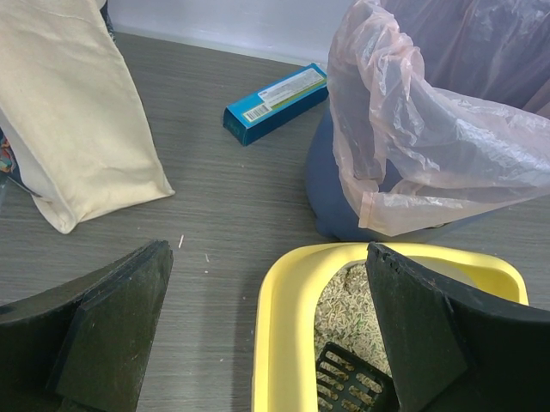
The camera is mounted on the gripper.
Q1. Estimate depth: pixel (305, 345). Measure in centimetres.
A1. Looks like 25.8 centimetres.

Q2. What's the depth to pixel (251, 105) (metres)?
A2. It's 0.486 metres away.

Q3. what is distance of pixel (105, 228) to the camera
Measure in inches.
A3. Maybe 15.9 inches.

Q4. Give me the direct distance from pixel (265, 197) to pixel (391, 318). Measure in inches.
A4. roughly 14.2 inches

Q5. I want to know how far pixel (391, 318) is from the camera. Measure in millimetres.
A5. That's 118 millimetres.

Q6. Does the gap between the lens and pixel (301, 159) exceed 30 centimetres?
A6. yes

